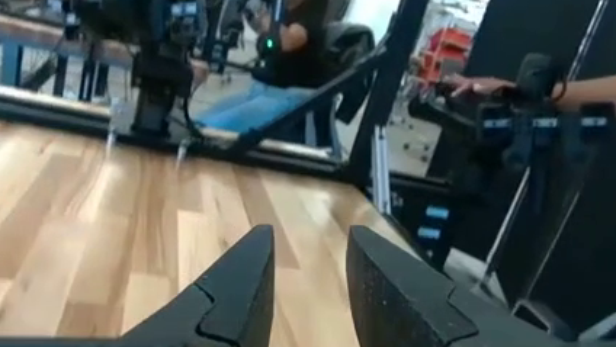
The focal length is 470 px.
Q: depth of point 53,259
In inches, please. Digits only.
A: 15.6
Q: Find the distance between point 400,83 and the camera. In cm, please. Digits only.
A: 76.7
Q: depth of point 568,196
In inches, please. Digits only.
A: 87.9
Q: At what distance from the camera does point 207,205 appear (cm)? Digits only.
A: 59.0
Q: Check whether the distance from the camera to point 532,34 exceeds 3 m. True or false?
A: False
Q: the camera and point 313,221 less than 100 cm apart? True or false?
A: True
